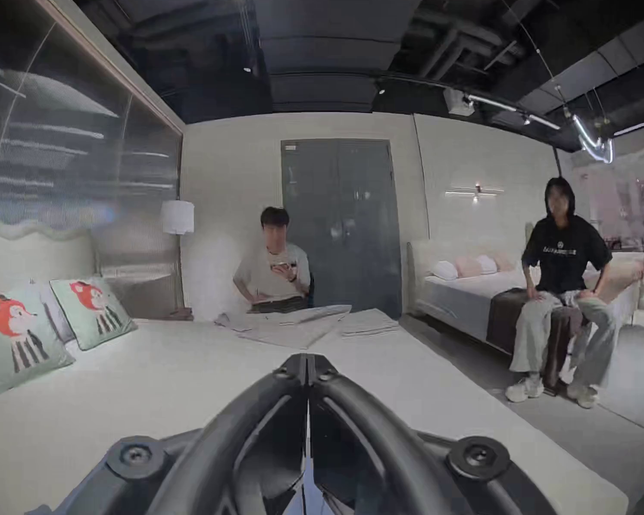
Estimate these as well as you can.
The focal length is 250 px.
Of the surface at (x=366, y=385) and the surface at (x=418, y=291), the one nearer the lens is the surface at (x=366, y=385).
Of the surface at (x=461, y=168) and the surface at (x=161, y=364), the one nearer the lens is the surface at (x=161, y=364).
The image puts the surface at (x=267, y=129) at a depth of 2.9 meters.
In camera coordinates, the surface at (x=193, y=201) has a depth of 2.8 meters.
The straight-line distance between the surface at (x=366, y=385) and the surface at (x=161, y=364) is 0.7 meters.
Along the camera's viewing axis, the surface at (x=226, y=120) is 2.8 meters out.
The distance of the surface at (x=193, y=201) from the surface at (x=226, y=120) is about 1.2 meters.
